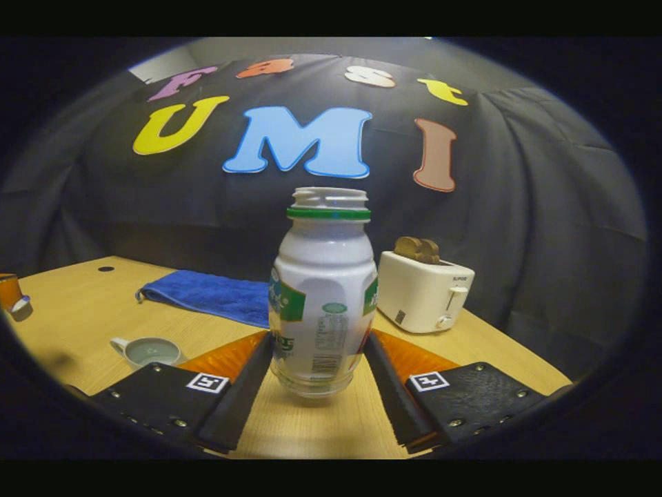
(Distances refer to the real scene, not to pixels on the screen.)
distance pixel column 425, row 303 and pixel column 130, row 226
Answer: 0.836 m
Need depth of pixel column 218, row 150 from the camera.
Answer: 0.416 m
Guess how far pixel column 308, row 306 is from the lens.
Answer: 0.097 m
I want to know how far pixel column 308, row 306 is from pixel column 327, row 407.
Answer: 0.148 m
